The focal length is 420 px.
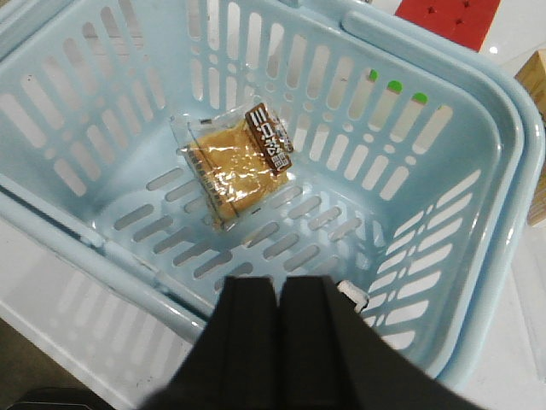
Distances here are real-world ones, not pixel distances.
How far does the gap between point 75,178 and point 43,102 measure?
0.077 meters

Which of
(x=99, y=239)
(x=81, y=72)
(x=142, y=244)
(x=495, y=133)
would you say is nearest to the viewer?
(x=99, y=239)

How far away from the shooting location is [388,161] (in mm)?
355

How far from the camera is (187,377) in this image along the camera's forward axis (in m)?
0.073

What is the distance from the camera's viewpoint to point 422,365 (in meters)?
0.192

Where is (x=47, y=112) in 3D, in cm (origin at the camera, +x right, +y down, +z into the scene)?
(-15.9, -5.9, 30.1)

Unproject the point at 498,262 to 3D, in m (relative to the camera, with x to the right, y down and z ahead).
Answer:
(0.111, 0.033, 0.207)

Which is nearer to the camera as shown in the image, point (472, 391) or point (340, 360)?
point (340, 360)

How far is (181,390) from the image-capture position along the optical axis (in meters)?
0.069

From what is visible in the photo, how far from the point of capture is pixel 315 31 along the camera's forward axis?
296mm

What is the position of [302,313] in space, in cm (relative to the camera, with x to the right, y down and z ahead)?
(0.7, 2.7, 9.5)

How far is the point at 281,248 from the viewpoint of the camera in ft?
1.287

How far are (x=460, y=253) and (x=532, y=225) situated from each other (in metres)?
0.251

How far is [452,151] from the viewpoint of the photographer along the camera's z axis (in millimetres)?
301

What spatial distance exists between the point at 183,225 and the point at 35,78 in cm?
17.4

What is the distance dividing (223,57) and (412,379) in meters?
0.337

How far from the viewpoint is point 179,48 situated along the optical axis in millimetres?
374

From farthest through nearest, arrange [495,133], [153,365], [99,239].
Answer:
[153,365] → [495,133] → [99,239]

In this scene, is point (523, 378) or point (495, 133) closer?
point (495, 133)

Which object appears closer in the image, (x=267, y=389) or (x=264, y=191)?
(x=267, y=389)

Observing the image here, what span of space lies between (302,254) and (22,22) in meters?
0.276

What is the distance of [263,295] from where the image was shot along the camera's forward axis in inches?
3.96
